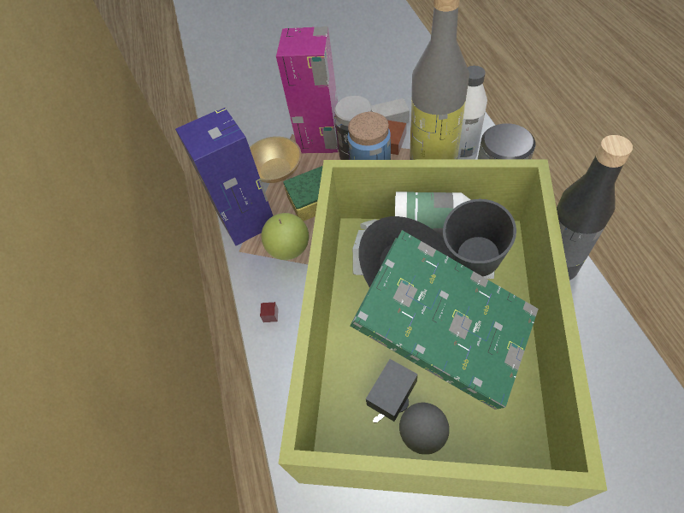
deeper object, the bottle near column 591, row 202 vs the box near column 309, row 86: the box
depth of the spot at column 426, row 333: 51.2 cm
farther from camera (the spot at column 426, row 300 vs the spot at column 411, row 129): the spot at column 411, row 129
